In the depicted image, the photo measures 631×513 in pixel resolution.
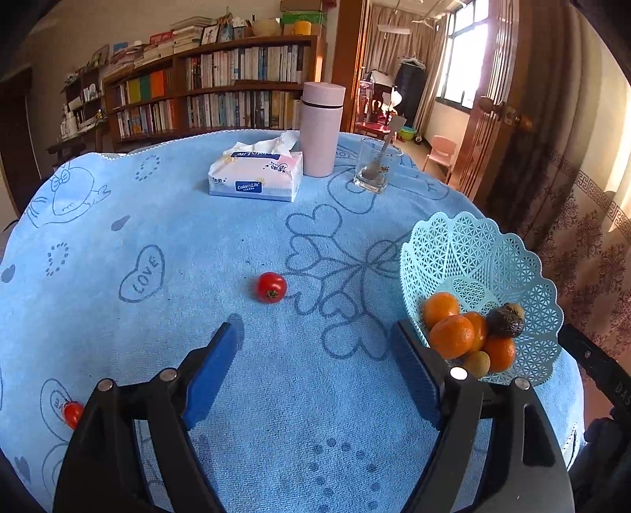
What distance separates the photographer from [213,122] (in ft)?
3.850

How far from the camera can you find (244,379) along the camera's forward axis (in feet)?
0.553

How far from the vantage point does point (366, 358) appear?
18.9cm

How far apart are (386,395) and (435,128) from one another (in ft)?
14.319

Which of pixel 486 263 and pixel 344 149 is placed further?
pixel 344 149

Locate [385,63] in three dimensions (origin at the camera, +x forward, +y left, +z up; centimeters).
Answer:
(346.1, -141.5, 386.4)

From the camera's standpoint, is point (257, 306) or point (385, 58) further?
point (385, 58)

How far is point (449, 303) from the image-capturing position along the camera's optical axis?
19.7cm

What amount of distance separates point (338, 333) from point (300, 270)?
7.8cm

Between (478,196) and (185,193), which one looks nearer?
(185,193)

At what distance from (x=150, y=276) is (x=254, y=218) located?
5.71 inches

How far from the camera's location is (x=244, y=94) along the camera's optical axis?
1.035 m

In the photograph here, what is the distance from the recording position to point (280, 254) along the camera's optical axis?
0.262m

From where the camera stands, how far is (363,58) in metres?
1.083

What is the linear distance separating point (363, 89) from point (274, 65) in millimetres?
1810

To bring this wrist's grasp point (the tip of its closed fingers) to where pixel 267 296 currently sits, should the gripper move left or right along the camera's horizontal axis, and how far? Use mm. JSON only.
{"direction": "left", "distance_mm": 39}

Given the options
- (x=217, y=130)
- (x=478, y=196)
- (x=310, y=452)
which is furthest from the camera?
(x=217, y=130)

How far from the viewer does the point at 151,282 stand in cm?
21.7

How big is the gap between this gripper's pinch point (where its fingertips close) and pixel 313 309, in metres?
0.090

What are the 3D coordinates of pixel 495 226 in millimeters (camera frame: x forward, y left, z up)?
(239, -227, 42)

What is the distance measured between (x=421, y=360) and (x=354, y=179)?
0.356 metres

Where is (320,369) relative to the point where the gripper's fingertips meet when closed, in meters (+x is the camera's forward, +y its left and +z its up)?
(0.050, -0.006, -0.053)

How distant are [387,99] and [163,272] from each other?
309.6 centimetres

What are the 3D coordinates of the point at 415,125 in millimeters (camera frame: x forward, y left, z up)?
(3715, -1902, 2491)

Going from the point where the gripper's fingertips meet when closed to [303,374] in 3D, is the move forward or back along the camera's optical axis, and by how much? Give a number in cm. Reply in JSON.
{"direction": "forward", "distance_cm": 4.6}

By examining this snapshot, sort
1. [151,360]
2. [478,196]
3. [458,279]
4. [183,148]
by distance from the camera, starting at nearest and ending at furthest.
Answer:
[151,360] → [458,279] → [183,148] → [478,196]

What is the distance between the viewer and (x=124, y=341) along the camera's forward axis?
0.166 m
